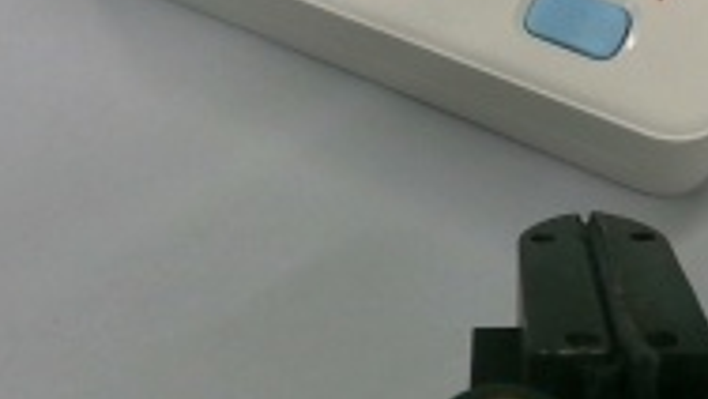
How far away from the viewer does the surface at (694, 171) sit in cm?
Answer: 14.2
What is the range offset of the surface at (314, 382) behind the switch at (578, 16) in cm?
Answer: 2.3
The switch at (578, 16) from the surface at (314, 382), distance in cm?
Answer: 8.6
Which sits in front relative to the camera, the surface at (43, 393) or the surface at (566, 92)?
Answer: surface at (566, 92)
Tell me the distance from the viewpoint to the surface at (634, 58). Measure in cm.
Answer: 13.6
